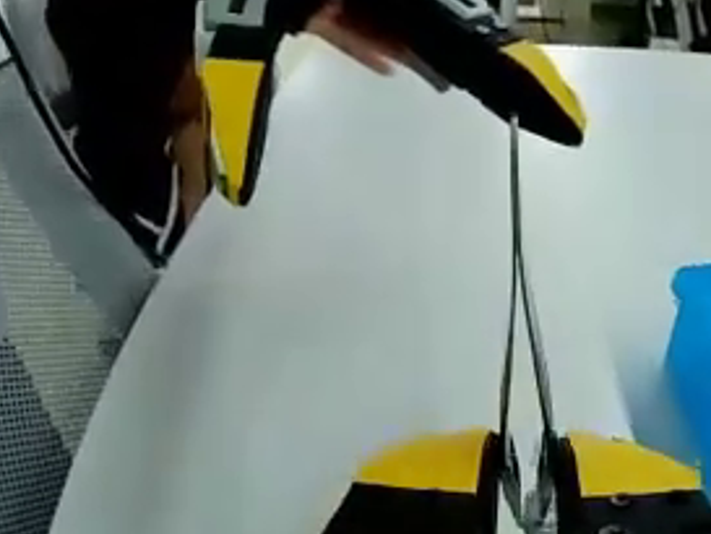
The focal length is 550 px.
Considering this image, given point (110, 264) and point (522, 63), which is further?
point (110, 264)

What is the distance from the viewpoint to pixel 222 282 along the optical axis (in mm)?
338

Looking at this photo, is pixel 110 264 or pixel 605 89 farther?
pixel 605 89

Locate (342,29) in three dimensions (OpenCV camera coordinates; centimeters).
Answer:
(-1.1, -11.5, 25.5)

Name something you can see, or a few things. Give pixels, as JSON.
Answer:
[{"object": "tweezers", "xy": [516, 306]}]

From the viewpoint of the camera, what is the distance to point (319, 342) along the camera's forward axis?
290mm

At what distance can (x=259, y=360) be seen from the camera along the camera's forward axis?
0.28 meters

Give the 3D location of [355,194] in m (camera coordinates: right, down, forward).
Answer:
(0.000, -0.053, 0.403)

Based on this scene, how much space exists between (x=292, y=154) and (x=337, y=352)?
9.14 inches

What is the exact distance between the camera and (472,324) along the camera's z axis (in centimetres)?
28.6

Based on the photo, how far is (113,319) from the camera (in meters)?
0.33

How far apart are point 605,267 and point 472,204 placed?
4.24 inches

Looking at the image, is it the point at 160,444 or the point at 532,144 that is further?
the point at 532,144

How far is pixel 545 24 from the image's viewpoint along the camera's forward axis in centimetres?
299.9

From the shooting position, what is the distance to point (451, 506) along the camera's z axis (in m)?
0.08

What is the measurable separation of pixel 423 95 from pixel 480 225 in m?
0.25

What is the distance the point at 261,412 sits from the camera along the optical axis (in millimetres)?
257

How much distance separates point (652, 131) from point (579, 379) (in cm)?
31.5
